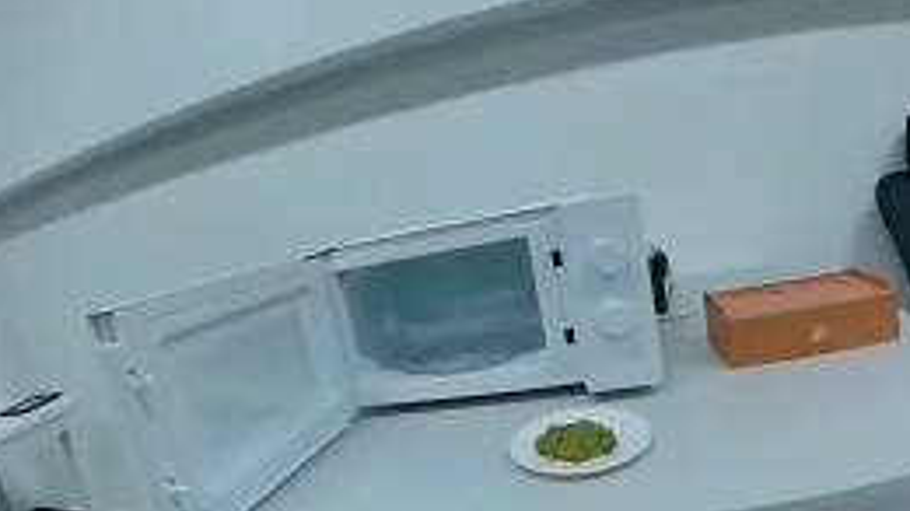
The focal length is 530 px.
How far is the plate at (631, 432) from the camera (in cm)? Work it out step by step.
True size ≈ 15.0 cm
Edge pixels: (509, 442), (649, 442)
Apparent size = 649 − 509 = 140 px
Depth = focal length × true size ÷ apparent size = 530 × 15.0 ÷ 140 = 56.8 cm
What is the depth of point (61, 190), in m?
1.76
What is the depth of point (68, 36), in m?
1.50
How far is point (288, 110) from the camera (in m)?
1.49
